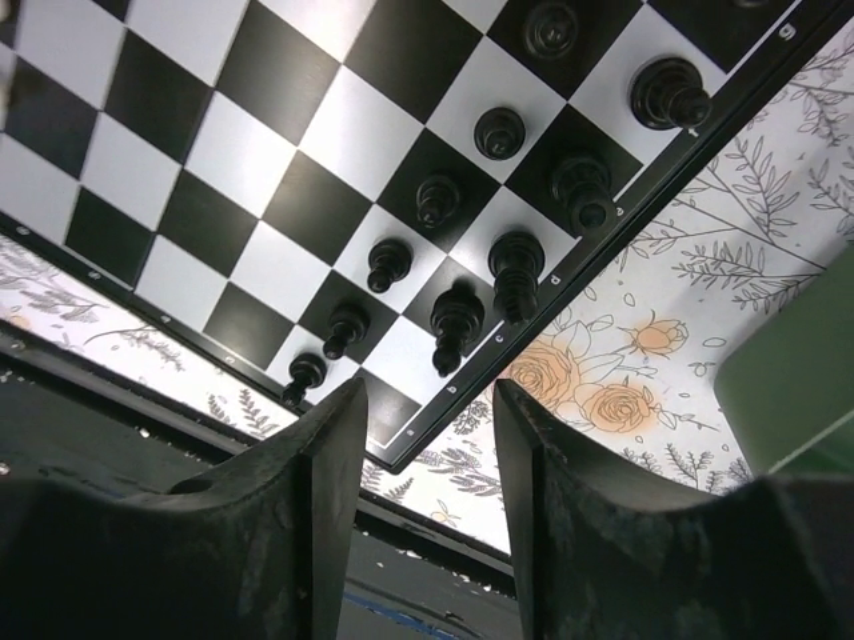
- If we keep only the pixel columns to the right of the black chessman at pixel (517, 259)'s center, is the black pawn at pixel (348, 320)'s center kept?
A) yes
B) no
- B)
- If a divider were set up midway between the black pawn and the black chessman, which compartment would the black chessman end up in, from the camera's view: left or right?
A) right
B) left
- A)
